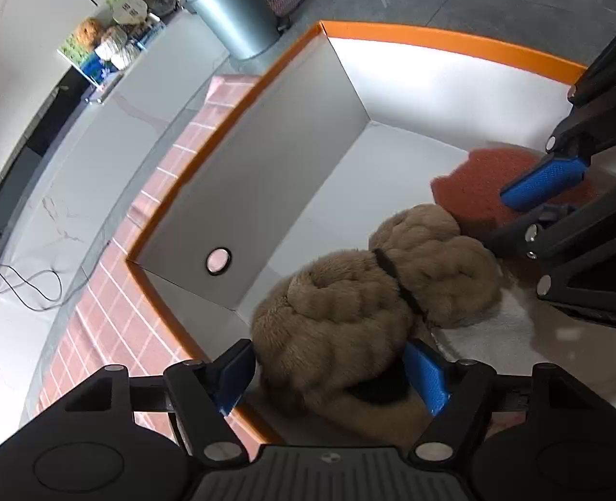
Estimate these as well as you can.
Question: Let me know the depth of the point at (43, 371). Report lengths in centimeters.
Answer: The camera is 116.9 centimeters from the point at (43, 371).

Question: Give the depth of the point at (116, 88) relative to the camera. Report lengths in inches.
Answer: 44.2 inches or so.

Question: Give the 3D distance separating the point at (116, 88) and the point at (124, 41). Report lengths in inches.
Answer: The distance is about 8.7 inches.

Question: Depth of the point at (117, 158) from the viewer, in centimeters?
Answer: That's 124.3 centimeters.

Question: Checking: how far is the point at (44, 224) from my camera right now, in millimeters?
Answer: It's roughly 1099 millimeters from the lens.

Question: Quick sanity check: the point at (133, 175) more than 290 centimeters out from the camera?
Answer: no

